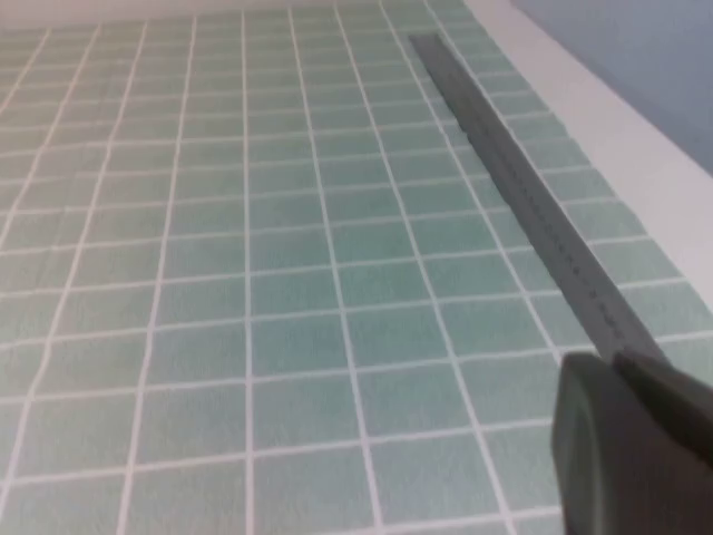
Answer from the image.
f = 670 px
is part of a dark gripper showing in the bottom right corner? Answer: yes, it is
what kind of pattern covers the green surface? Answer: a grid of lines
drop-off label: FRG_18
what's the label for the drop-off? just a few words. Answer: it's FRG_18
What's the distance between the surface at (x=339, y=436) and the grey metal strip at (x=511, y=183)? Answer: 234 mm
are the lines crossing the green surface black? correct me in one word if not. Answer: white
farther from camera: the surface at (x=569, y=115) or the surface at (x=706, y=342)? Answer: the surface at (x=569, y=115)
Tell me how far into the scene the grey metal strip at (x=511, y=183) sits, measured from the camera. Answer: 447 mm
